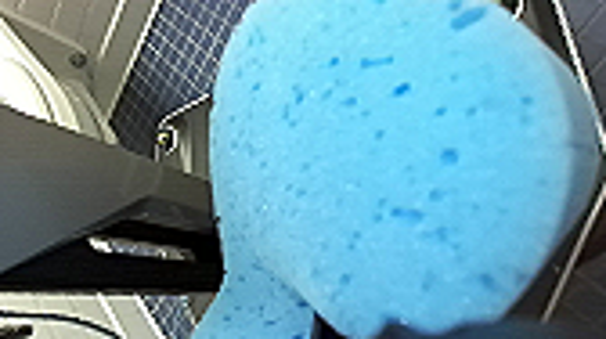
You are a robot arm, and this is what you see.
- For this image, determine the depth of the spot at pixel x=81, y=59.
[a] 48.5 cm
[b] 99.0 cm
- [b]
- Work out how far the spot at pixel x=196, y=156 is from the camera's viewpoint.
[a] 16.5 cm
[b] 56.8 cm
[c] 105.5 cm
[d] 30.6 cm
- [b]
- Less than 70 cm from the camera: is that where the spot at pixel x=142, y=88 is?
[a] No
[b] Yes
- [a]
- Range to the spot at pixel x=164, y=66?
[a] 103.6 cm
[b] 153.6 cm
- [a]
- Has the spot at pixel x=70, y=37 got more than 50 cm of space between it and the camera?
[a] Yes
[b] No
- [a]
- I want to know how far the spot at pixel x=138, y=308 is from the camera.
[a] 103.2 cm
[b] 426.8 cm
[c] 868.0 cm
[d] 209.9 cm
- [a]
